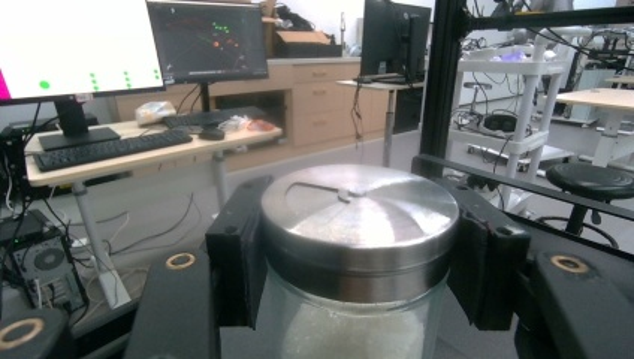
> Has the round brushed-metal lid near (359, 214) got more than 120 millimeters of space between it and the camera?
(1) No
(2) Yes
1
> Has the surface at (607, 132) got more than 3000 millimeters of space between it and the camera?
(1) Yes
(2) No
2
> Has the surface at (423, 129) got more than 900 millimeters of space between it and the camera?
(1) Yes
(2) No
1
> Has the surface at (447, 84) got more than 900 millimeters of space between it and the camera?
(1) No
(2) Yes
2
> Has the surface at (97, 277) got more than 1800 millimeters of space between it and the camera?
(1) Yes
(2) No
2
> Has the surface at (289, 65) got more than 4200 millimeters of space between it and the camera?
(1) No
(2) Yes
1
